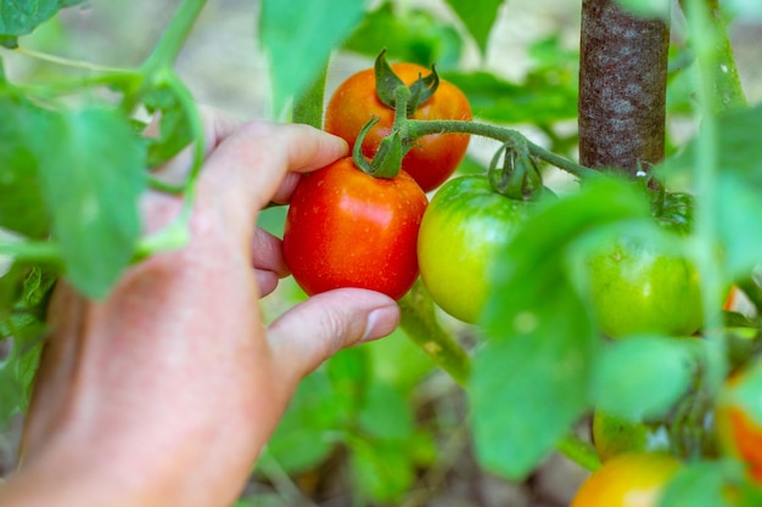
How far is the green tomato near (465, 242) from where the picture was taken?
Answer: Roughly 54.7 cm from the viewpoint.
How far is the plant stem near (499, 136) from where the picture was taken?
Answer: Roughly 55.9 cm from the viewpoint.
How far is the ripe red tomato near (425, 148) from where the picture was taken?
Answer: Roughly 61.7 cm from the viewpoint.
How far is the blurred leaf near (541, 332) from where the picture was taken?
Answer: Roughly 41.5 cm from the viewpoint.
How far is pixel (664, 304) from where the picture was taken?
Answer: Roughly 53.4 cm from the viewpoint.
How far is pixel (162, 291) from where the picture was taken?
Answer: Roughly 47.6 cm from the viewpoint.
